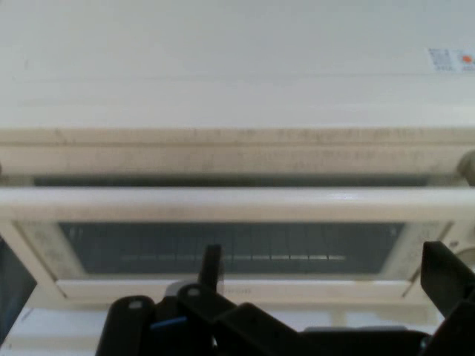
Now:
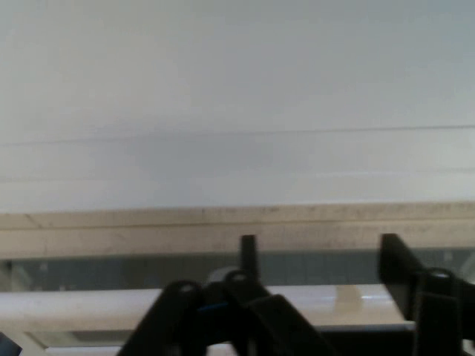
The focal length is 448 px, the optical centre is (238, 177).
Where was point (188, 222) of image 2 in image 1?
[183, 143]
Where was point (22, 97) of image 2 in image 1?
[50, 49]
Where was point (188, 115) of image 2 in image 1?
[186, 64]
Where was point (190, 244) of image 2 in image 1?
[184, 164]
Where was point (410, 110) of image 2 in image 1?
[365, 64]
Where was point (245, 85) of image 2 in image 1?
[233, 44]
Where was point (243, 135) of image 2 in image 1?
[229, 79]
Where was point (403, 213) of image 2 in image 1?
[353, 138]
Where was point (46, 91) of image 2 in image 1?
[70, 45]
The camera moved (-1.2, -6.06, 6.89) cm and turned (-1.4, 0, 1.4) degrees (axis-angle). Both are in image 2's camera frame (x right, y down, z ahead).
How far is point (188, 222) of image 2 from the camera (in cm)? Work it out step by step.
Match in image 1: (183, 143)
Lens distortion: small
Without the rotation = (183, 143) rotated by (1.4, 0, -1.4) degrees = (182, 133)
Parallax in y = 133 - 222 = -89 px
Pixels from centre = 133 - 177 = -44 px
Depth = (focal length * move down - pixels from centre * move ahead) / parallax = (448 * (-6.06) - (-44) * 6.89) / (-89) = (-2714.88 - (-303.16)) / (-89) = -2411.72 / (-89) = 27.1 cm
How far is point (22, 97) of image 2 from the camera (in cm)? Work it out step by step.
Match in image 1: (50, 49)
Lens distortion: small
Without the rotation = (50, 49) rotated by (1.4, 0, -1.4) degrees = (45, 42)
Parallax in y = 42 - 97 = -55 px
Pixels from centre = 42 - 177 = -135 px
Depth = (focal length * move down - pixels from centre * move ahead) / parallax = (448 * (-6.06) - (-135) * 6.89) / (-55) = (-2714.88 - (-930.15)) / (-55) = -1784.73 / (-55) = 32.4 cm
